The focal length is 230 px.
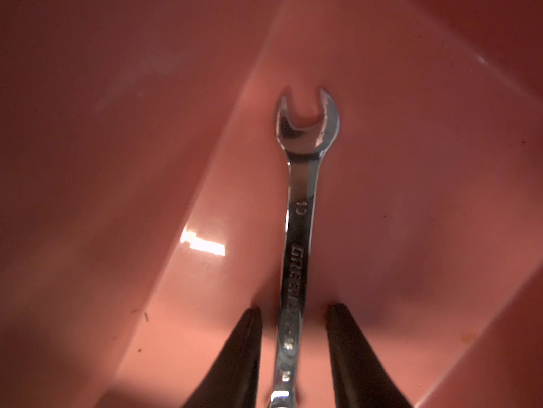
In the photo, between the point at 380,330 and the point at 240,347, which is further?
the point at 380,330

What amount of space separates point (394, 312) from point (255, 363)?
6.0 centimetres

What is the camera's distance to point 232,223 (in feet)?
0.290

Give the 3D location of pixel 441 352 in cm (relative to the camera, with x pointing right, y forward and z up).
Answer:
(7.6, 9.7, -6.1)

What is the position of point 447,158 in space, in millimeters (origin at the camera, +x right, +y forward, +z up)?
(65, 80, 16)

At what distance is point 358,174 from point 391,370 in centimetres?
8.5

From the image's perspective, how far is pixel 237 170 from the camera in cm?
8.3

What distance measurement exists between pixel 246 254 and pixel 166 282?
34mm

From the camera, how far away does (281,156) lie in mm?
82

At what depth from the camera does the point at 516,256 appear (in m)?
0.086

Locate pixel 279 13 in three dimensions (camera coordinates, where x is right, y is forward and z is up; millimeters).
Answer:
(3, 70, 56)

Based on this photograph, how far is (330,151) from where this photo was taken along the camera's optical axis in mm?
81

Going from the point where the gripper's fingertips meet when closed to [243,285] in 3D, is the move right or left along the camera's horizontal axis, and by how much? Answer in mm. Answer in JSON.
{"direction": "left", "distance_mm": 22}

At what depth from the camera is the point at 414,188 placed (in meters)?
0.083

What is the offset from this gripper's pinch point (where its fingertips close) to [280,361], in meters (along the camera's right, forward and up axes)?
(-0.007, 0.001, -0.012)

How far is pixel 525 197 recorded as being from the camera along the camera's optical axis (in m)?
0.080

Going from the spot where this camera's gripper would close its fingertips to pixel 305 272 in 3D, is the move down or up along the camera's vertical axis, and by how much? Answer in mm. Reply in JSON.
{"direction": "up", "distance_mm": 24}

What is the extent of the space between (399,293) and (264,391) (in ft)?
0.240

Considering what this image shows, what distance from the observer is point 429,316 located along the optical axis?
9.4 cm

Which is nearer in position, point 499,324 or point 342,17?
point 342,17

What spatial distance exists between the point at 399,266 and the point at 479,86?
6.6 centimetres

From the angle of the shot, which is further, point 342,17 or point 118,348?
point 118,348

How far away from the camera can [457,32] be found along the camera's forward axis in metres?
0.070

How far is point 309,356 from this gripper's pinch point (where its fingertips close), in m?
0.015

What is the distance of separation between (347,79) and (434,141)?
0.126 ft
